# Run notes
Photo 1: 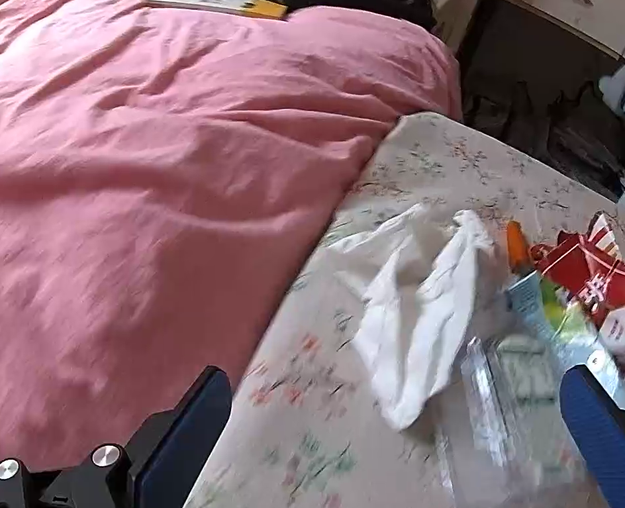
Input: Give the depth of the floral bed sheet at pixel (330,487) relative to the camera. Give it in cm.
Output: Looks like 17.1 cm.
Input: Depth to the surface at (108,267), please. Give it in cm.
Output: It's roughly 20.4 cm from the lens.
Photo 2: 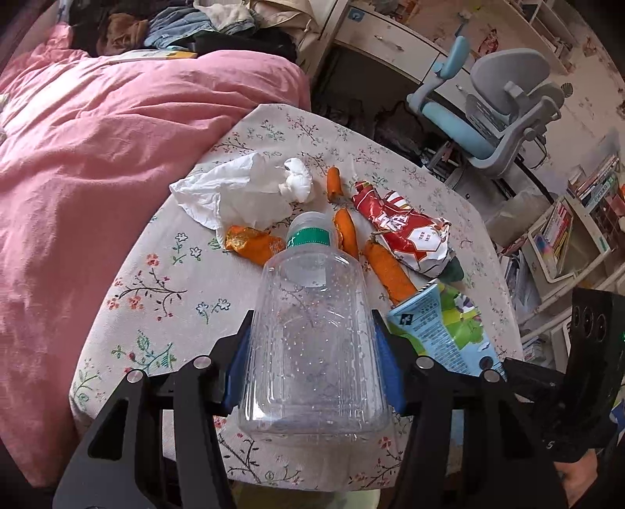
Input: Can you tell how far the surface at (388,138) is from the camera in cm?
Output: The surface at (388,138) sits about 119.4 cm away.
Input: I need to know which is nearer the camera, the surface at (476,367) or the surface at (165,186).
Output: The surface at (476,367), it seems.
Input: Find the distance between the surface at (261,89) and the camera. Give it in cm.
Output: About 34.8 cm.
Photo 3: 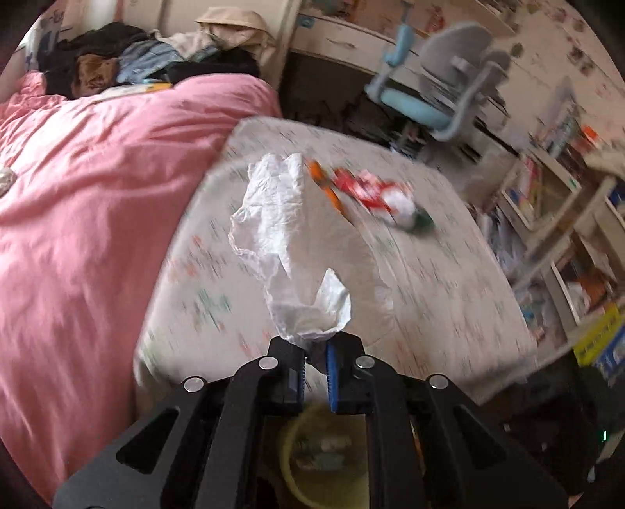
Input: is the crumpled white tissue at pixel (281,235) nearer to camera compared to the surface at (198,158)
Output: Yes
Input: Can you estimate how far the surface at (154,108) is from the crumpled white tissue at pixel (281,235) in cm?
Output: Approximately 40.3 cm.
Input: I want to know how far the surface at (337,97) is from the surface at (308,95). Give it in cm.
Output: Best guess: 19.3 cm.
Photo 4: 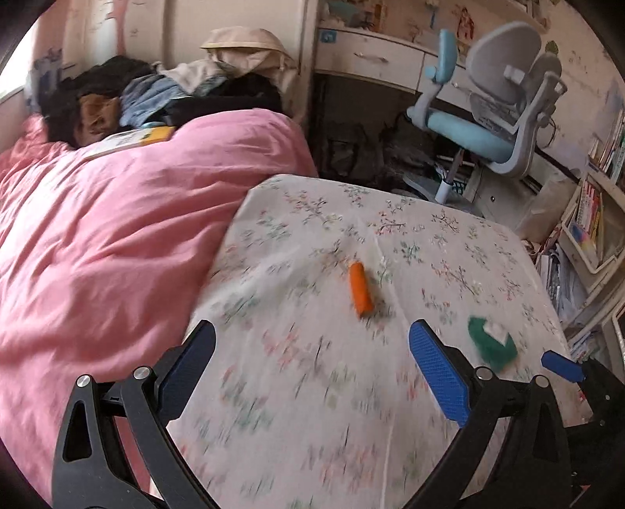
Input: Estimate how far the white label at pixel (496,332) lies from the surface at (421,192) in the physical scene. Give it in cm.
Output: I get 86.2 cm.
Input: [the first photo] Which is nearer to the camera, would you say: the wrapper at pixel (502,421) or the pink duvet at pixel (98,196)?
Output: The wrapper, it seems.
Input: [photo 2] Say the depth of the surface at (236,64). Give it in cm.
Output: It's 35.1 cm away.
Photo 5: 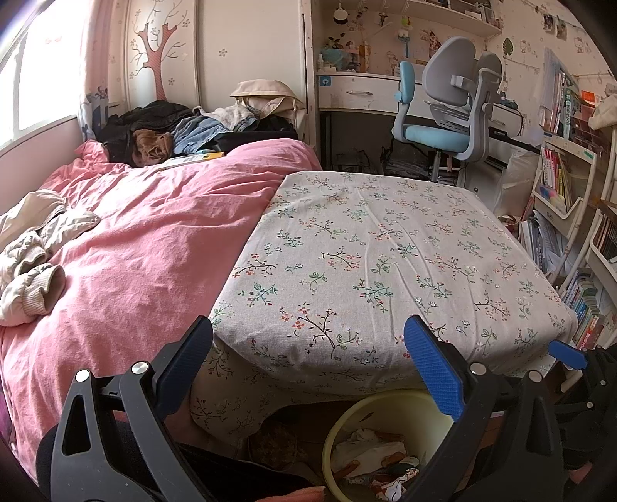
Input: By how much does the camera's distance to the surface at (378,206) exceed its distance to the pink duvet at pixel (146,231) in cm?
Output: Roughly 14.1 cm farther from the camera.
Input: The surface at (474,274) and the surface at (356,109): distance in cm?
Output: ~105.8 cm
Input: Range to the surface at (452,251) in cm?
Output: The surface at (452,251) sits about 32.0 cm away.
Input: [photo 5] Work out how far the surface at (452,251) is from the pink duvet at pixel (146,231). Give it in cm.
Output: My estimate is 47.3 cm.
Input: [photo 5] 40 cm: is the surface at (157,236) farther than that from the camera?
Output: No
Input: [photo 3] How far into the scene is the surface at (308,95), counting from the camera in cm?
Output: Its depth is about 133.8 cm.
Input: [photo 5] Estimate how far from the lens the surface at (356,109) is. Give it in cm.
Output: Somewhere near 102.2 cm.
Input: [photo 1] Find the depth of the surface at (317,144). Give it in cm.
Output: Depth: 33.7 cm.
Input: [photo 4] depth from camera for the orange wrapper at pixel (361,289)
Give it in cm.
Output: 21.9 cm.
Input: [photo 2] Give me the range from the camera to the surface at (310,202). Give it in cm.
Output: About 24.9 cm from the camera.
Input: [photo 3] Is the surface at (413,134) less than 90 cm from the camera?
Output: No
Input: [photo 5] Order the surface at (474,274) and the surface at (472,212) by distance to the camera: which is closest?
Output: I'd say the surface at (474,274).
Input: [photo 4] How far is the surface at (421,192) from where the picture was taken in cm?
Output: It's 92.0 cm away.
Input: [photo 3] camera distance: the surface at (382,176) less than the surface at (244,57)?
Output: Yes
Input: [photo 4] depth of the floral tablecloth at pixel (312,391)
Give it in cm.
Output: Looks like 16.1 cm.
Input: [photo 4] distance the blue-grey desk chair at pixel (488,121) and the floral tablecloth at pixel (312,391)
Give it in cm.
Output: About 77.5 cm.
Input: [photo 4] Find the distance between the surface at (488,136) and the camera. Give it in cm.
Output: I'd estimate 48.0 cm.
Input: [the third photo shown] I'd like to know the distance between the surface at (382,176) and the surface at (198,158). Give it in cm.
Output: About 31.7 cm.
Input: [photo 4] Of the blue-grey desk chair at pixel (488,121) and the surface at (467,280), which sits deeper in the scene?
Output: The blue-grey desk chair at pixel (488,121) is farther.
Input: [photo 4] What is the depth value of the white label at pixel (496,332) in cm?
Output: I'd estimate 18.0 cm.
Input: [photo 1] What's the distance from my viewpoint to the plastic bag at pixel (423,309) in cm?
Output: Its depth is about 21.8 cm.
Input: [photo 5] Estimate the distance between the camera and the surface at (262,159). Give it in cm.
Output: 58.7 cm or so.
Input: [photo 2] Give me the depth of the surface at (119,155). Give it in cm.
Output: That's 15.5 cm.
